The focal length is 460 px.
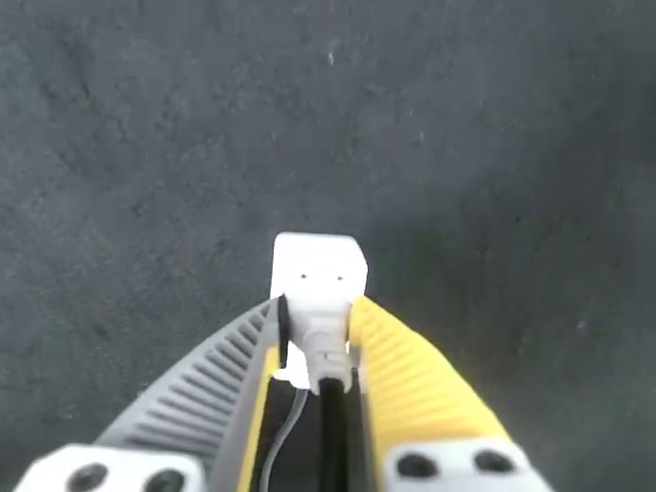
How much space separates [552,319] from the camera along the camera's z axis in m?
0.191

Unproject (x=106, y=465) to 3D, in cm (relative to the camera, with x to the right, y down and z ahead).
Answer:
(-3.1, 3.3, 6.9)

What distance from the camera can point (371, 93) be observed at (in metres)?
0.151

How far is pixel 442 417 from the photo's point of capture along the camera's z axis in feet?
0.272

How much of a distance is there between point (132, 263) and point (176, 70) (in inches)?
2.62

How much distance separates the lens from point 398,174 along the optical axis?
161mm

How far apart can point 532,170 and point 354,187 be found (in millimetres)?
64

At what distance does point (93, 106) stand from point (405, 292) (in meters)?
0.124

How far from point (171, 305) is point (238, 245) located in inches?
1.33

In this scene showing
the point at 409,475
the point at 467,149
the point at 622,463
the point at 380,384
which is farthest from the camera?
the point at 622,463

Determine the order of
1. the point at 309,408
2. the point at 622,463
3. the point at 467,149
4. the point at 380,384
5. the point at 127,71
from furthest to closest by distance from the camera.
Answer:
the point at 622,463 > the point at 309,408 > the point at 467,149 > the point at 127,71 > the point at 380,384

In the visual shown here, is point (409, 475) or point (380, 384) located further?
point (380, 384)

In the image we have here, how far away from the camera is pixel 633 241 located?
7.15 inches

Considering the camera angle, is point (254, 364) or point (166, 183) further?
point (166, 183)

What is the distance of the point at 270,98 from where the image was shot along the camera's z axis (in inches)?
5.81

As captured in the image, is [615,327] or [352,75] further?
[615,327]

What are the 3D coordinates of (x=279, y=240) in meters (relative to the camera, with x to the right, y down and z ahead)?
(-0.013, 0.000, 0.158)

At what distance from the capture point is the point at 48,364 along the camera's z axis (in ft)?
0.566

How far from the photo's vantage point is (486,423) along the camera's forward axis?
0.266 ft

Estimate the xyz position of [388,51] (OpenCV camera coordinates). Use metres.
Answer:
(0.022, -0.059, 0.147)

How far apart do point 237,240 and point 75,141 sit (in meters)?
0.059

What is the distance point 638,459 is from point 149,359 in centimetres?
23.6

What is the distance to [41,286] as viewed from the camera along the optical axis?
0.162m
